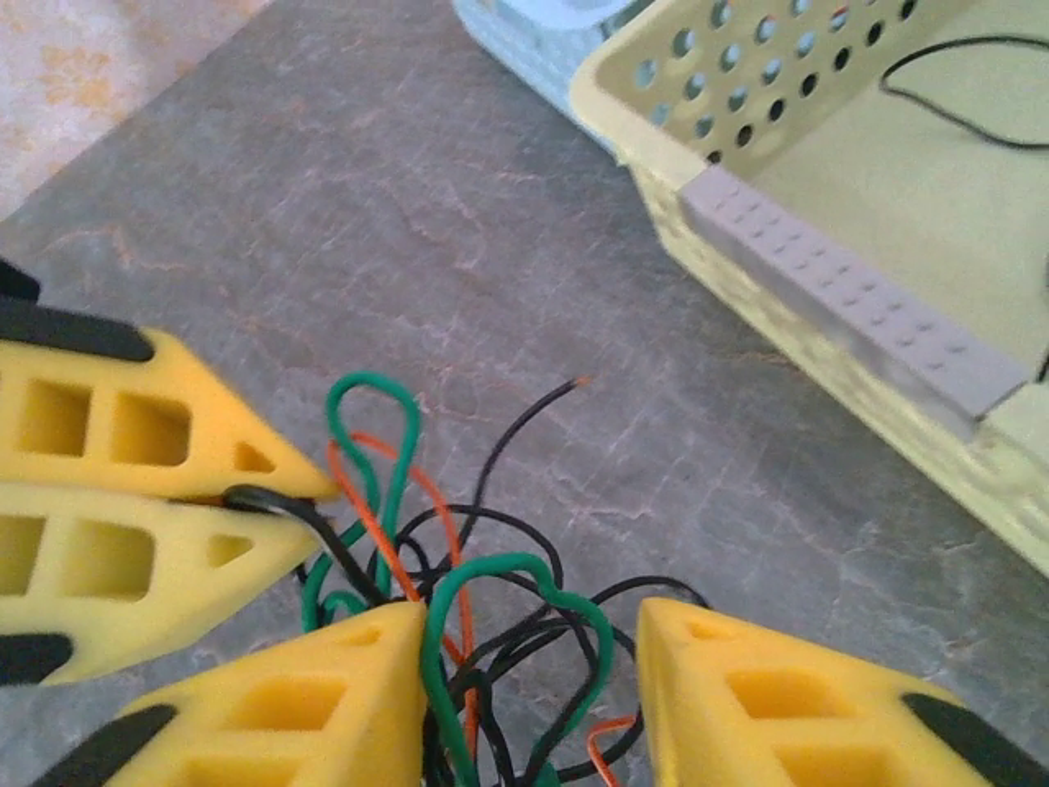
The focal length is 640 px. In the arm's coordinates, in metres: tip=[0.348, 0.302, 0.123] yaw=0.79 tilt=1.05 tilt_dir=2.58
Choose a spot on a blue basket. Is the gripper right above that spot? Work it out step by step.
Blue basket: pixel (548, 50)
Spot straight below the gripper: (670, 701)
Gap right in the image ≈ -0.010 m
Gap up in the image ≈ 0.226 m
Image right, in the arm's axes = (cos(yaw), sin(yaw)) = (cos(0.79), sin(0.79)) = (0.704, 0.710)
Image up, in the arm's axes = (-sin(yaw), cos(yaw)) = (-0.710, 0.704)
Move = gap right × image right + gap up × image up = -0.010 × (0.704, 0.710) + 0.226 × (-0.710, 0.704) = (-0.167, 0.152) m
Target = tip + move = (0.348, 0.302) + (-0.167, 0.152) = (0.181, 0.454) m
Distance to move = √((-0.167)² + 0.152²) = 0.226 m
Lined up (within 0.02 m)? 0.226 ≥ 0.02, so no
